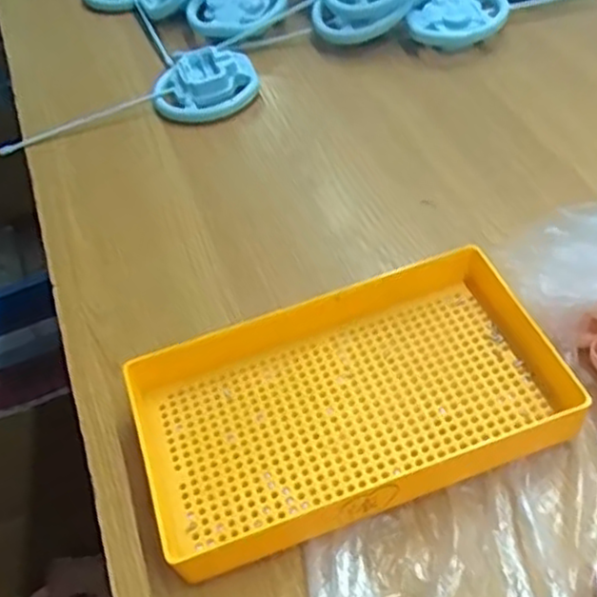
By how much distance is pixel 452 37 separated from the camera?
2.414 feet

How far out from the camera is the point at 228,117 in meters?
0.729

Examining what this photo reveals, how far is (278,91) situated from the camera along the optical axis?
759 mm

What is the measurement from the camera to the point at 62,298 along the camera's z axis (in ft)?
1.913

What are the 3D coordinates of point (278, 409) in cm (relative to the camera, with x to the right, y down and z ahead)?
(-1.2, 7.0, 44.5)

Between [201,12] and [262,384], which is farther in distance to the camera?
[201,12]

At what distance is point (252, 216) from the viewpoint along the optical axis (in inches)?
24.48

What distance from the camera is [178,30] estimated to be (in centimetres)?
87.7

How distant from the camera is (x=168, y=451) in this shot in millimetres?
434

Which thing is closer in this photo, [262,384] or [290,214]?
[262,384]

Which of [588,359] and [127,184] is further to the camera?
[127,184]

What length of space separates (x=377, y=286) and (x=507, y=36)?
1.315ft

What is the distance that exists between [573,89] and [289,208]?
0.905 feet

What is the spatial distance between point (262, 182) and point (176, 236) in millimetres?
101

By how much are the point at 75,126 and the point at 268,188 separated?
0.214m

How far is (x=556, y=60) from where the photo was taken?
0.701 metres

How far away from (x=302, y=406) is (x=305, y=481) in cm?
5.4

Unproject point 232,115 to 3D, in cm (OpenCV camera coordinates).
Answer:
(-6.1, -17.2, 73.1)

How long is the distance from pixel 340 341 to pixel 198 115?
13.43 inches

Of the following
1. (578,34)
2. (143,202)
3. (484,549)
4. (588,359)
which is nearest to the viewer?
(484,549)

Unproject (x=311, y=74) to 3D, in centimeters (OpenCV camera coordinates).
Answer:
(1.6, -22.4, 77.7)

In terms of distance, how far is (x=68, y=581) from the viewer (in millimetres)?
906

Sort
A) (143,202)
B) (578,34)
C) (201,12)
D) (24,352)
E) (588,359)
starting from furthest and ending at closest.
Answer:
1. (24,352)
2. (201,12)
3. (578,34)
4. (143,202)
5. (588,359)
